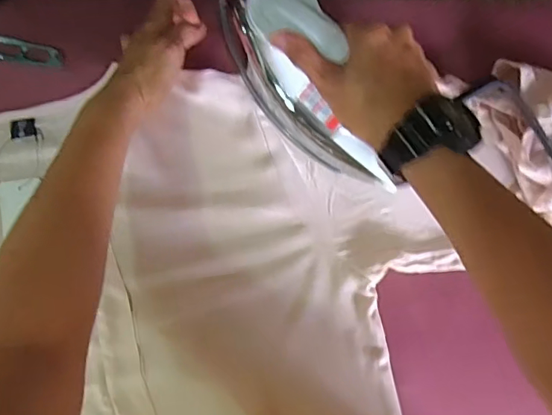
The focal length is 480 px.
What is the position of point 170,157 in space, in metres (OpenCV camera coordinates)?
(-0.109, -0.051, 0.487)

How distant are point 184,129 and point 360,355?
297 millimetres

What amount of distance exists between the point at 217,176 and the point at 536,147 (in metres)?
0.304

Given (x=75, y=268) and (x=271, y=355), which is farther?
(x=271, y=355)

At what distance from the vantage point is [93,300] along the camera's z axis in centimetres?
32.3

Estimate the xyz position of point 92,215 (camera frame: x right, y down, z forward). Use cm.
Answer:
(-13.2, 0.6, 33.2)

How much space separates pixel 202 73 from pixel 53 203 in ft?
0.732

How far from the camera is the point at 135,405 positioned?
0.488 metres

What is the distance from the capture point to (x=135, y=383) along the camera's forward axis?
1.602 ft

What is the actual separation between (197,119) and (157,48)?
99 mm

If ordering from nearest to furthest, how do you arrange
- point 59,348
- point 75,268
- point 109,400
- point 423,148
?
point 59,348 → point 75,268 → point 423,148 → point 109,400

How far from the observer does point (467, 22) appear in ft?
1.715

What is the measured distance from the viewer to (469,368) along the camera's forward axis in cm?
52.0

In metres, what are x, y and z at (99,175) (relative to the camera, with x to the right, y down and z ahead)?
(-0.132, -0.024, 0.345)

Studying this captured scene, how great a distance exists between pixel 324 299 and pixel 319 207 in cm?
9.6

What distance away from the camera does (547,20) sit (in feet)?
1.654

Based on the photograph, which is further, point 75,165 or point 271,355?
point 271,355

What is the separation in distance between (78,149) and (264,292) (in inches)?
9.73

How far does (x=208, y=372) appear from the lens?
496 millimetres

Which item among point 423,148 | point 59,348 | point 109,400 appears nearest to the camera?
point 59,348

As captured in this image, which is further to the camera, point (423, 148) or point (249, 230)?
point (249, 230)

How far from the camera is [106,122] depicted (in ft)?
1.189

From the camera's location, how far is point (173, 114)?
1.579 feet
